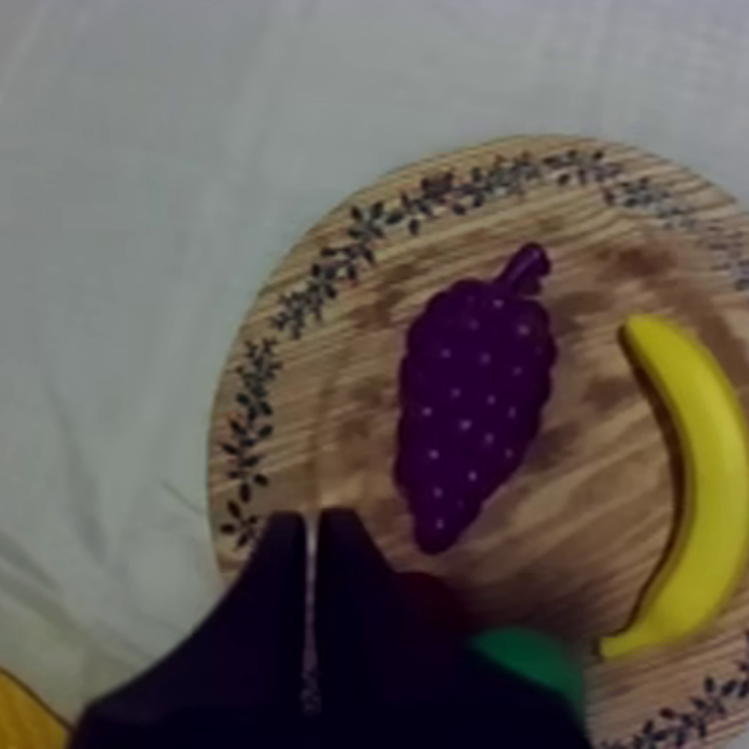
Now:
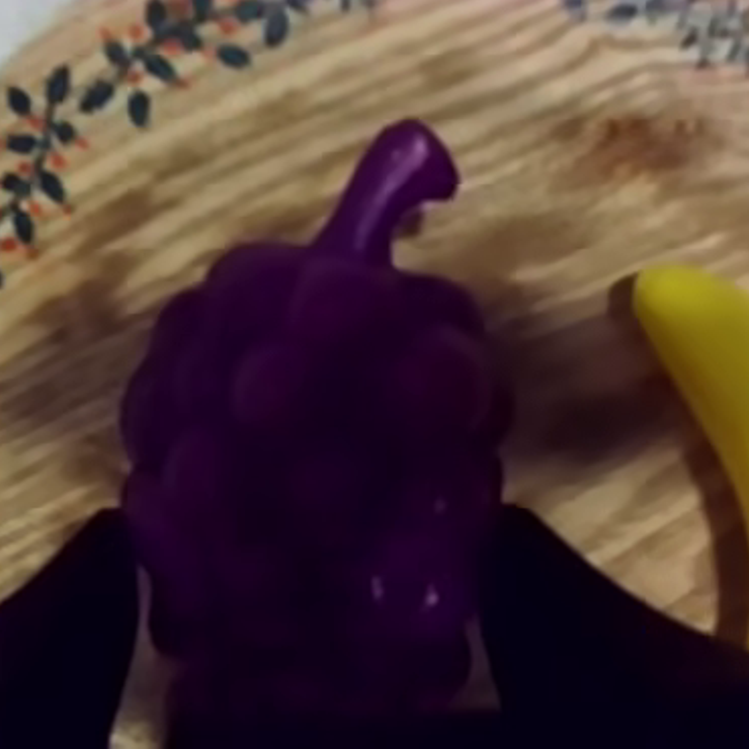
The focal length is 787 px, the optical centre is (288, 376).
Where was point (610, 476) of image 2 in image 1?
[614, 419]
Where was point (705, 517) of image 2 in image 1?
[664, 445]
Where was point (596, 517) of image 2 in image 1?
[607, 438]
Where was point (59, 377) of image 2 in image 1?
[356, 345]
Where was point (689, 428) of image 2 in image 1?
[655, 398]
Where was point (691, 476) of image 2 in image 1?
[656, 423]
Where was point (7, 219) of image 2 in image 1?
[343, 267]
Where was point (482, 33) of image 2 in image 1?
[567, 209]
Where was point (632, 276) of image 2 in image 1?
[627, 321]
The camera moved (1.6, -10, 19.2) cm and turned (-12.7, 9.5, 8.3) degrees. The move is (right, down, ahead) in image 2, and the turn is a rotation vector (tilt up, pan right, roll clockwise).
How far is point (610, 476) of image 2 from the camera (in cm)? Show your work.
Match in image 1: (614, 419)
Lens distortion: too large to triangulate
Estimated depth: about 16.9 cm
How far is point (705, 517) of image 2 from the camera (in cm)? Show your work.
Match in image 1: (664, 445)
Lens distortion: too large to triangulate
Estimated depth: about 16.7 cm
